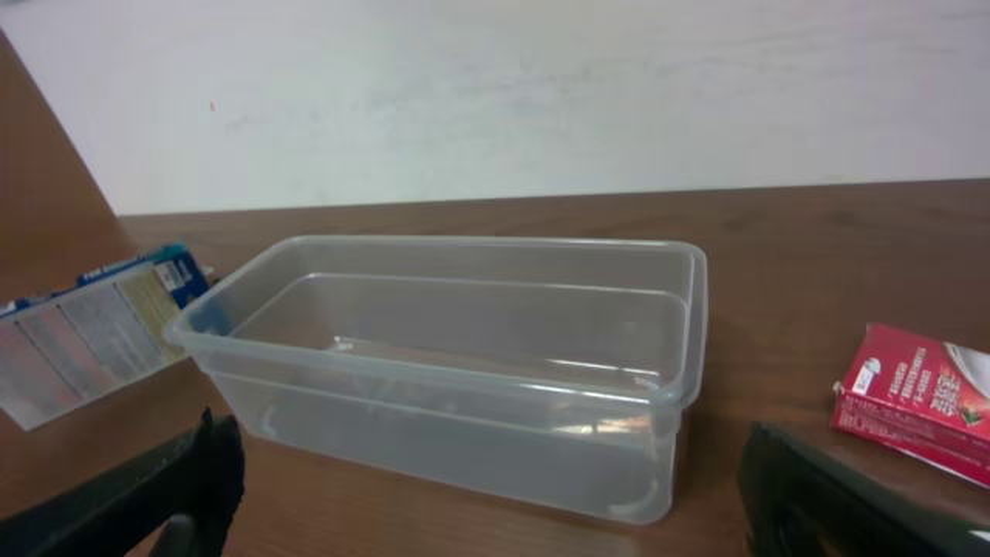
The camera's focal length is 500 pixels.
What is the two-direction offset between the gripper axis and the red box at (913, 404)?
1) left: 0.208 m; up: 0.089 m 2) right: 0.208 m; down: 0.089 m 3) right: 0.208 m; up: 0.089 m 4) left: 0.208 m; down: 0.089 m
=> 2
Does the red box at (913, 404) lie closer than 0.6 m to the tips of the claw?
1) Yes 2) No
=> 1
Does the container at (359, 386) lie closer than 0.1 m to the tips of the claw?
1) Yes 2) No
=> 2
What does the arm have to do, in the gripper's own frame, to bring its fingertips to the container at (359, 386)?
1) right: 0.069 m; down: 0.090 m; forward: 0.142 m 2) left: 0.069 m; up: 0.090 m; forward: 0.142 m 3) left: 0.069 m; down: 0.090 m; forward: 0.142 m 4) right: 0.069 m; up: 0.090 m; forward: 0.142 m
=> 3
